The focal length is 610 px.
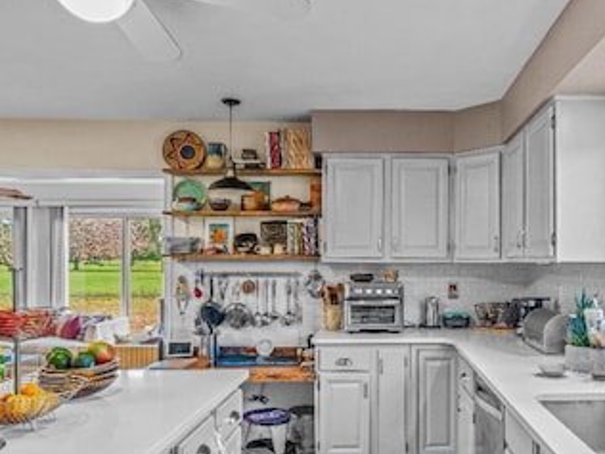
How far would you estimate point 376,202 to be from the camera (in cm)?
426

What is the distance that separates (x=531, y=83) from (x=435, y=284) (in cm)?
189

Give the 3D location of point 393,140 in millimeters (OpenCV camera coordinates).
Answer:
(652, -606, 4238)

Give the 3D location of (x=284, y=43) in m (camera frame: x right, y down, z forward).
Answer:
(-0.07, -0.90, 3.03)

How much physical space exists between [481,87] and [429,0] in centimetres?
132

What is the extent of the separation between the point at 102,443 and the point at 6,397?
11.4 inches

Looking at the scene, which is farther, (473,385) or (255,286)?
(255,286)

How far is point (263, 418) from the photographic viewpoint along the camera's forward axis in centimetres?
399

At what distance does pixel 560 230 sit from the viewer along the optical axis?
2841 mm

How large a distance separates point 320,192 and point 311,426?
172 centimetres

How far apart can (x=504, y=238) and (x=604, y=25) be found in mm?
2009

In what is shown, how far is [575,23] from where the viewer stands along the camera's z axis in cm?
231

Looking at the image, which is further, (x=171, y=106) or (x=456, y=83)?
(x=171, y=106)

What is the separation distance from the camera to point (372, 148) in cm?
426

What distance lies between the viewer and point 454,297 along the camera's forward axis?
4490mm

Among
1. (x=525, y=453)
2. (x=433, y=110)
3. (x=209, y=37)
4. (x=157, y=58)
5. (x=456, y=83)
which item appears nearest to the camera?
(x=525, y=453)

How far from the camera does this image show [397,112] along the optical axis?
424cm

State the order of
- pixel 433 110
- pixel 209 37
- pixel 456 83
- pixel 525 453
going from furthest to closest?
pixel 433 110
pixel 456 83
pixel 209 37
pixel 525 453

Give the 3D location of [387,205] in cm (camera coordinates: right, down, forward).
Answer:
(61, -15, 426)

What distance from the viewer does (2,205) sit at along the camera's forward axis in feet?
25.1

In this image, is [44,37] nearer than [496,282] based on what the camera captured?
Yes

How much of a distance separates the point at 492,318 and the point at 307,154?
72.4 inches

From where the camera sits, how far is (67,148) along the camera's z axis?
4.89m
